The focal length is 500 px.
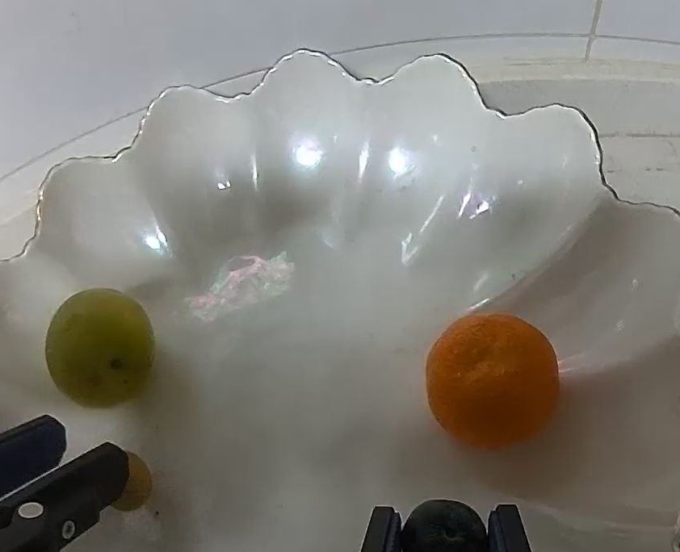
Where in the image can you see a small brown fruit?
(136,480)

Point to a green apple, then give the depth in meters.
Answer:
(100, 347), 0.174 meters

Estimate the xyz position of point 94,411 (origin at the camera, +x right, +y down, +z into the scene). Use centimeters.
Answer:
(-11.1, 5.2, 19.6)

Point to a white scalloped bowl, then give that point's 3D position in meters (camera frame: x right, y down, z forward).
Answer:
[357,196], at (0.007, -0.036, 0.224)

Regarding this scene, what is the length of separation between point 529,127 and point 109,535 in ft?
0.747

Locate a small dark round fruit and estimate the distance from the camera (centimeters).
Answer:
(446, 543), 10.1 centimeters

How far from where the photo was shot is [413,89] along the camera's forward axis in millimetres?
203

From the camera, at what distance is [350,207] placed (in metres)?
0.225

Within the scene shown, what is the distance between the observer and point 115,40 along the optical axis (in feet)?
0.667

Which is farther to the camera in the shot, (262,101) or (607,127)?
(607,127)

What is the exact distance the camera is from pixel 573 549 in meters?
0.117

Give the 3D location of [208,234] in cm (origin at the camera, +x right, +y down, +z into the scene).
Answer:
(-6.3, -2.1, 23.3)

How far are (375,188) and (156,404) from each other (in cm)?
13.2

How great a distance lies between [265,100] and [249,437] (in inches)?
5.75

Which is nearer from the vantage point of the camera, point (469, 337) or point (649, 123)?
point (469, 337)

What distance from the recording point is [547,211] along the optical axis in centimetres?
17.4

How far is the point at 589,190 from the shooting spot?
0.528ft

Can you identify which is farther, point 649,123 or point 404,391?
point 649,123

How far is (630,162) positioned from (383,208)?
0.150 m

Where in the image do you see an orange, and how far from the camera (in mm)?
(492,379), 142 mm

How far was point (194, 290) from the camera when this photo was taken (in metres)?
0.227

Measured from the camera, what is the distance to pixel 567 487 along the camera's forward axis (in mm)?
134
